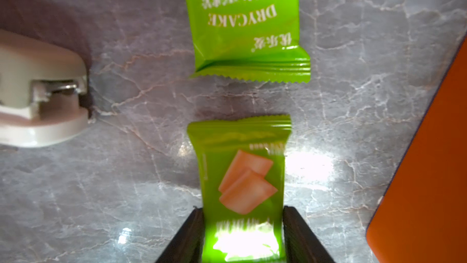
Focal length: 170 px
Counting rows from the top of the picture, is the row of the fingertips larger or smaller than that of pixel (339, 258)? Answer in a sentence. The row number is smaller for the fingertips.
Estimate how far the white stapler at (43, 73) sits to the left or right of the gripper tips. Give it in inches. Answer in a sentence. The left/right displacement of the white stapler at (43, 73) relative to the tool tip is 3.0 inches to the left.
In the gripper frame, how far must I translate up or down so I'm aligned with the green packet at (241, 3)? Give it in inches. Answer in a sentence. The up/down offset of the green packet at (241, 3) from the tool axis, in the end effector's frame, is 3.7 inches up.
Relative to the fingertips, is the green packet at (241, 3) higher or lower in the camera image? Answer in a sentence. The green packet at (241, 3) is higher in the camera image.
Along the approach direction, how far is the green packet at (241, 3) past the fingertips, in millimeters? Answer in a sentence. Measured along the approach axis, the fingertips are short of the green packet at (241, 3) by 16 millimeters.
